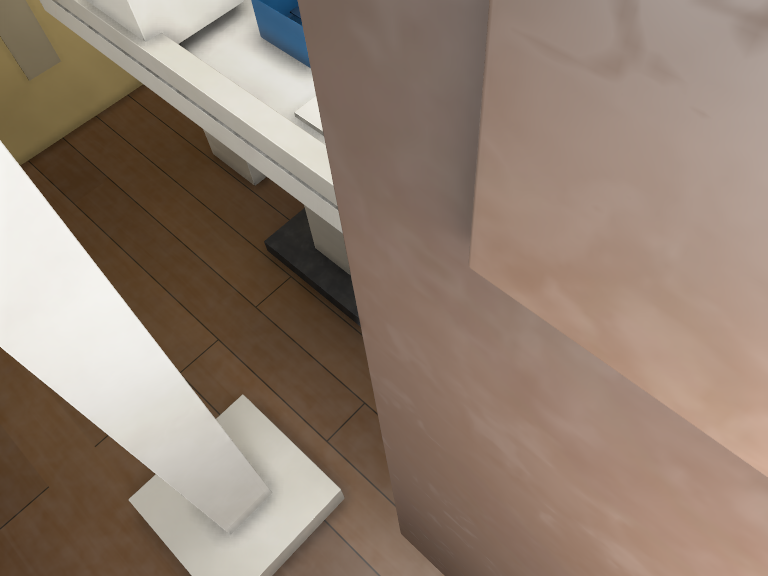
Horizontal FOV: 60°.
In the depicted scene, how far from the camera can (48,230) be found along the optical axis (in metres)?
0.67

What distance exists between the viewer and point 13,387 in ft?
6.06

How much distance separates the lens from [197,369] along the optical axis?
184.0 centimetres

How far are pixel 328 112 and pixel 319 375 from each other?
1603mm

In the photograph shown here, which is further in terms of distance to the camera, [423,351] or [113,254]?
[113,254]

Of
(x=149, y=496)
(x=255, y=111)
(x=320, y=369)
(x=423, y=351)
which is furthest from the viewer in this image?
(x=320, y=369)

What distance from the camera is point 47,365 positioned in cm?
78.1

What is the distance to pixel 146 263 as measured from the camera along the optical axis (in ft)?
6.70

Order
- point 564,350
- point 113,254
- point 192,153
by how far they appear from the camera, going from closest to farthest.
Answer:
point 564,350, point 113,254, point 192,153

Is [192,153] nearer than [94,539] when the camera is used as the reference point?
No

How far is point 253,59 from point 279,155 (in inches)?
11.41

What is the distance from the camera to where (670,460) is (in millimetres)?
233

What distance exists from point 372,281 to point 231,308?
1.67 m

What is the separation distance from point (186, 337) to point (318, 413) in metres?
0.46

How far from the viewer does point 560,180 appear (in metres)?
0.16

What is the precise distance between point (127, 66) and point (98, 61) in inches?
45.45

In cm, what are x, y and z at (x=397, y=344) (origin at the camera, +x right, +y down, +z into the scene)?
(0.7, 3.1, 36.1)

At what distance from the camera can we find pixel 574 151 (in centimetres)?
14.9

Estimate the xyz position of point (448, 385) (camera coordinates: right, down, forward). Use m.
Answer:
(0.034, 0.051, 0.346)

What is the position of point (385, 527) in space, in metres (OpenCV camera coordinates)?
(0.004, 0.571, 1.588)

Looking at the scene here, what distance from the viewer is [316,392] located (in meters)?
1.78

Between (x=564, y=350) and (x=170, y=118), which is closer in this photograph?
(x=564, y=350)

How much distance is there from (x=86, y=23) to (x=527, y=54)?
1.41 metres
